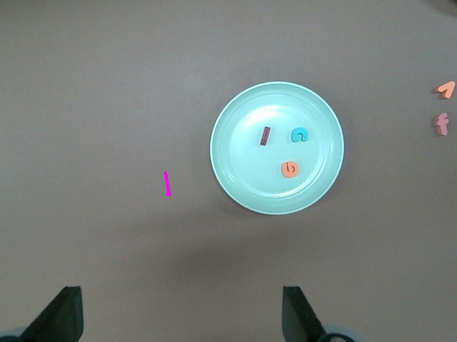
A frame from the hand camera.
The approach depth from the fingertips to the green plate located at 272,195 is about 35.6 cm.
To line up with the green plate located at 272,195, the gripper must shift right.
